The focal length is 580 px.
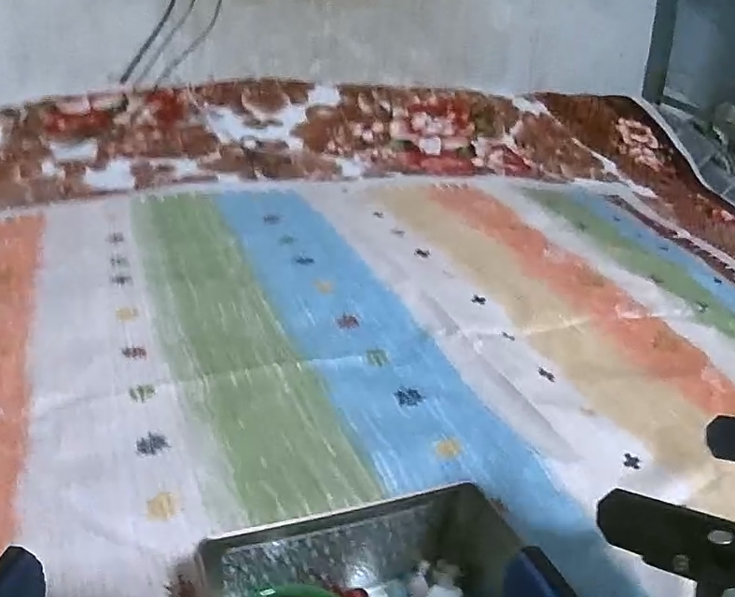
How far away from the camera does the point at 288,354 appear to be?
0.46m

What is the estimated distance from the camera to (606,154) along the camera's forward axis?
4.007 feet

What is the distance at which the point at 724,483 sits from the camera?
0.38 metres

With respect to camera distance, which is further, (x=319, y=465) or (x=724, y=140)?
(x=724, y=140)

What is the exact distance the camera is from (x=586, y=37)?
133.0 centimetres

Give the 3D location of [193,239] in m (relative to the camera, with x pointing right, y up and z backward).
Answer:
(-0.196, 0.071, -0.634)

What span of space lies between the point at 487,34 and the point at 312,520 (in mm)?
1285

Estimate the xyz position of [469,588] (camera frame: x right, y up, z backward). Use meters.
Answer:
(0.059, -0.149, -0.271)

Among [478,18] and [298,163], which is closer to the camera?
[298,163]

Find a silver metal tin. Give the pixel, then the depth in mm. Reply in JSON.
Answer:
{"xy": [360, 526], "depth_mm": 255}

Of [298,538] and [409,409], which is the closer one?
[298,538]

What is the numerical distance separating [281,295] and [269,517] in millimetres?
270

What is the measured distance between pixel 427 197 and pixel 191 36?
609mm

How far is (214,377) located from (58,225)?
1.241 feet

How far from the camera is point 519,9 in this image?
4.068 ft

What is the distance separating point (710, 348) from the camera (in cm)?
57.6

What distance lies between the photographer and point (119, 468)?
0.32 meters

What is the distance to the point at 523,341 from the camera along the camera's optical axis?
525 millimetres
